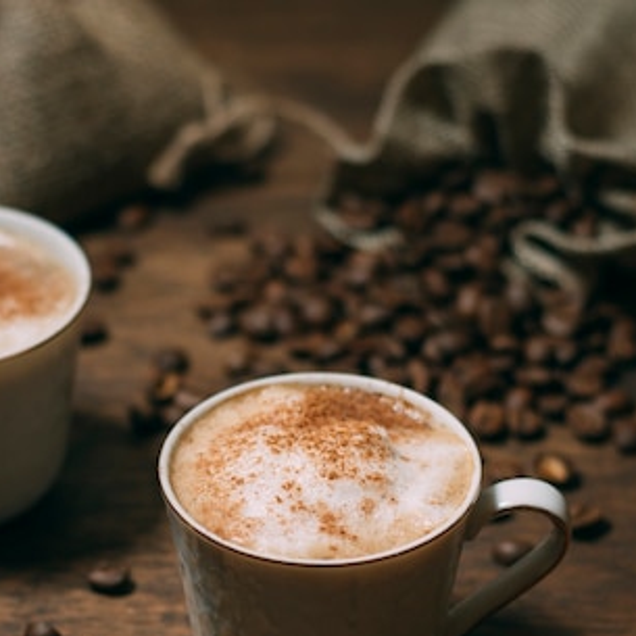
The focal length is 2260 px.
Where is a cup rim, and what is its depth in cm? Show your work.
Pixel: (318, 380)
Edges: (159, 459), (480, 463)
Apparent size = sqrt((480 - 159)^2 + (463 - 459)^2) = 321 px
Real size ≈ 8.0 cm
Distance = focal length * real size / apparent size = 2260 * 8.0 / 321 = 56.3 cm
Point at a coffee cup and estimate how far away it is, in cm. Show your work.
Pixel: (334, 541)
Edges: (172, 532), (564, 549)
Apparent size = sqrt((564 - 172)^2 + (549 - 532)^2) = 392 px
Real size ≈ 9.2 cm
Distance = focal length * real size / apparent size = 2260 * 9.2 / 392 = 53.0 cm
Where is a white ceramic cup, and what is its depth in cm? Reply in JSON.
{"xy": [343, 603], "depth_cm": 51.4}
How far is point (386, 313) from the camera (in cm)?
68.9
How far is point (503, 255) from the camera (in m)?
0.718
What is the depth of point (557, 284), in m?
0.706
